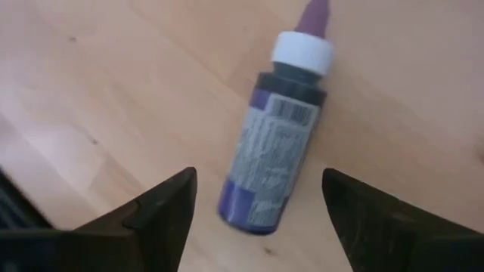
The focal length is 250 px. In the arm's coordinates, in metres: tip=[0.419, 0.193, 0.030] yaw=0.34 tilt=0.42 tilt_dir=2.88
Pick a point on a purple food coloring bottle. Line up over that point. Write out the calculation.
Purple food coloring bottle: pixel (274, 158)
Going straight down, the gripper lands at: (264, 177)
Error right in the image ≈ 0.004 m
Error up in the image ≈ 0.008 m
Image right, in the arm's axes = (cos(yaw), sin(yaw)) = (cos(0.34), sin(0.34)) = (0.943, 0.333)
Image up, in the arm's axes = (-sin(yaw), cos(yaw)) = (-0.333, 0.943)
Move = error right × image right + error up × image up = 0.004 × (0.943, 0.333) + 0.008 × (-0.333, 0.943) = (0.001, 0.009) m
Target = tip + move = (0.419, 0.193) + (0.001, 0.009) = (0.420, 0.202) m
Length of the move = √(0.001² + 0.009²) = 0.009 m
Already lined up (within 0.02 m)? 0.009 < 0.02, so yes
